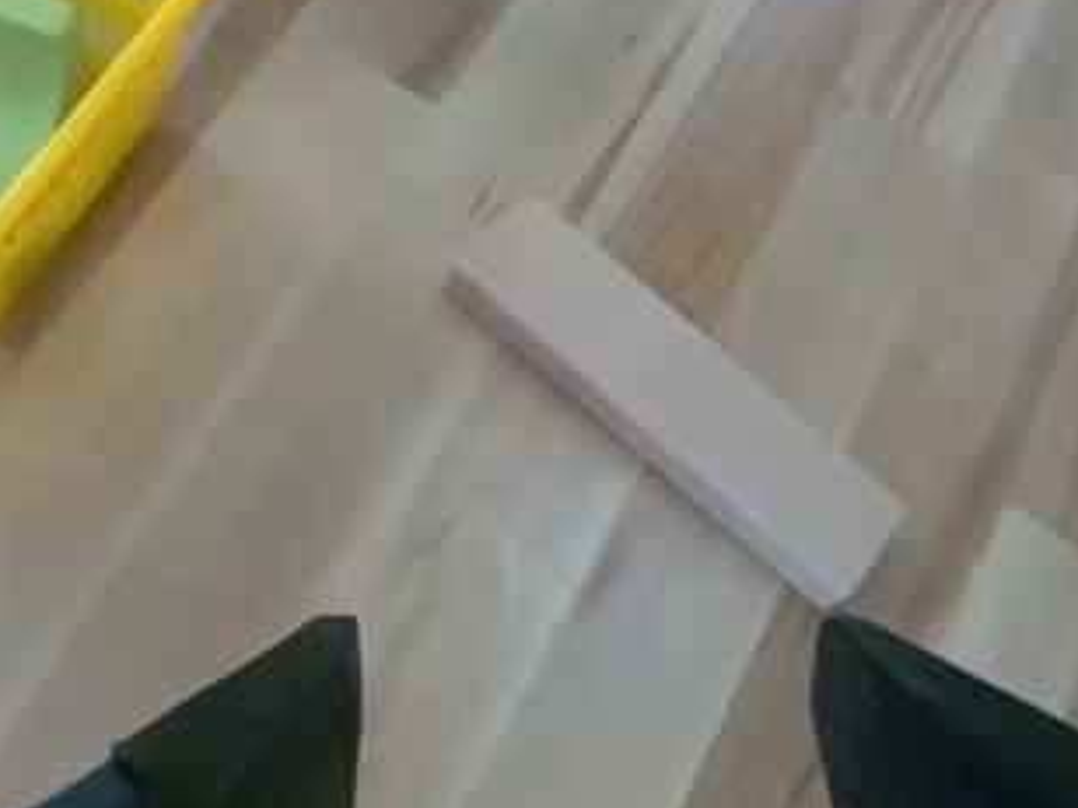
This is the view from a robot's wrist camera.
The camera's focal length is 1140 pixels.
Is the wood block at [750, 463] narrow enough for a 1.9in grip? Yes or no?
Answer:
Yes.
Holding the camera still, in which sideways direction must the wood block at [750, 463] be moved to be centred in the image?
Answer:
left
